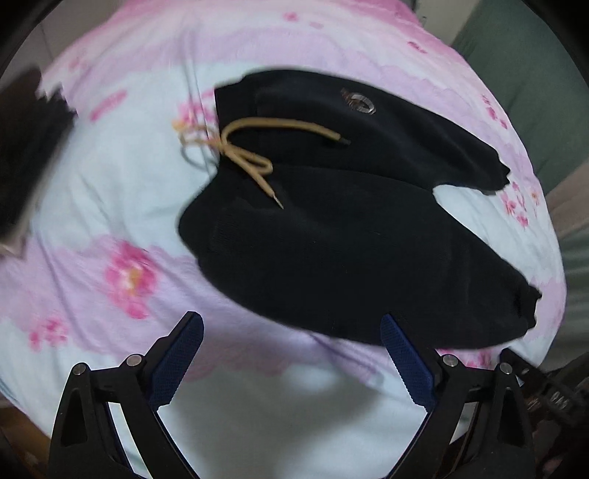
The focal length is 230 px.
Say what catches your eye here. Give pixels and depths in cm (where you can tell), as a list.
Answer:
- waist emblem (359,101): 19.3 cm
- bed (110,184): 15.2 cm
- green curtain (534,92)
- black pants (331,228): 15.3 cm

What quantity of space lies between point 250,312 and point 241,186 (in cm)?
9.0

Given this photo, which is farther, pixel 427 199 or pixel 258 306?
pixel 427 199

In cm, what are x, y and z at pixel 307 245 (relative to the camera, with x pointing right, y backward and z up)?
(1.1, -14.9, 0.4)

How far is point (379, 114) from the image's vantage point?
199 mm

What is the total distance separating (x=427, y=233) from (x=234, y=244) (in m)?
0.16

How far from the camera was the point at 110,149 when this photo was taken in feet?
0.51

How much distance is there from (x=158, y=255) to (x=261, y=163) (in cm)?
10.7

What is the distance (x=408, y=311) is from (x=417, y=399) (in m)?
0.11

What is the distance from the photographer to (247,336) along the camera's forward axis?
0.489ft

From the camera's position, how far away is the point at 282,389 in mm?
134

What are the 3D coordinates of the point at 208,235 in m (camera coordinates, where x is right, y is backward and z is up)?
(-0.056, -0.147, 0.010)

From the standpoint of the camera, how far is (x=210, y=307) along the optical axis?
15.3 cm

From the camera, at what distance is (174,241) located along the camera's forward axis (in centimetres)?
15.7

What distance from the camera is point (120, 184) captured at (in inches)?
6.08

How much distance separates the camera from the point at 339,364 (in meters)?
0.15

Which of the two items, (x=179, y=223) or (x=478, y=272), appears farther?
(x=478, y=272)

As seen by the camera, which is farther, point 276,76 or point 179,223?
point 276,76
